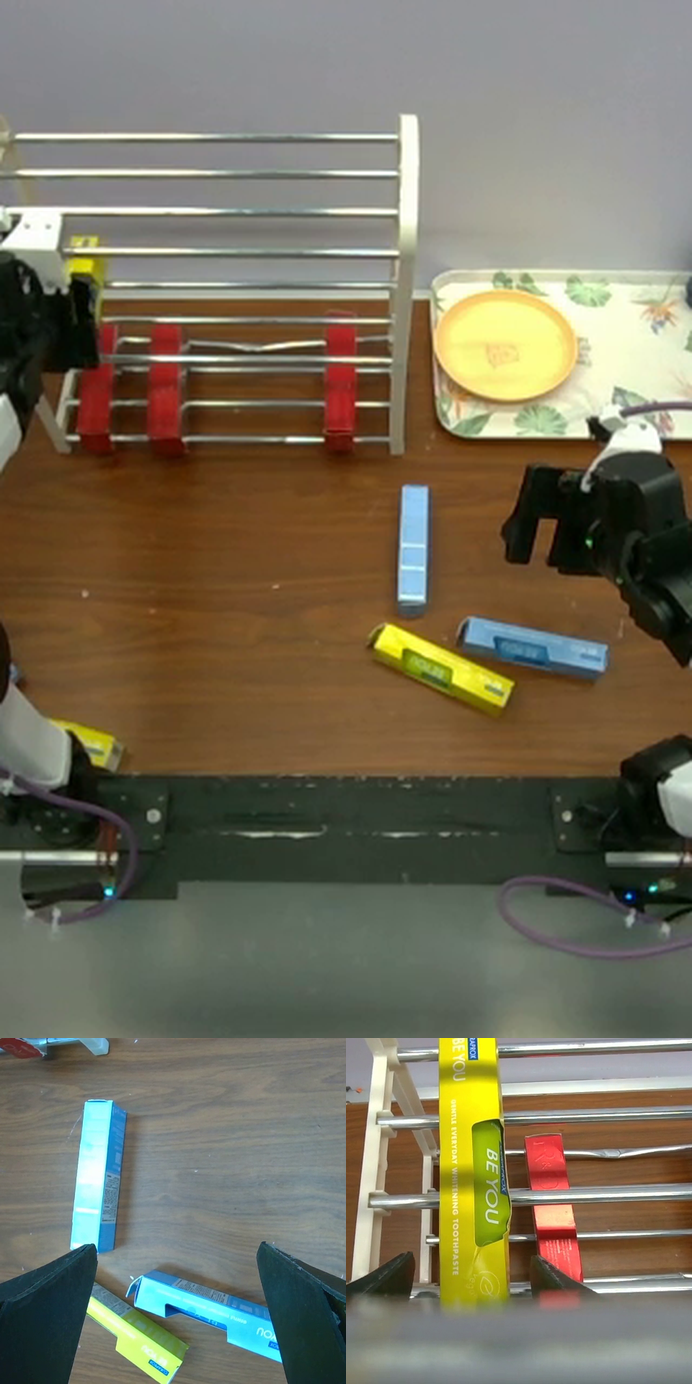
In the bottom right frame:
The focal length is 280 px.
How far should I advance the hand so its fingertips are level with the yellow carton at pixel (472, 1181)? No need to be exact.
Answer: 0.02 metres
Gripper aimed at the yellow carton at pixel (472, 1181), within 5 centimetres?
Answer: Yes
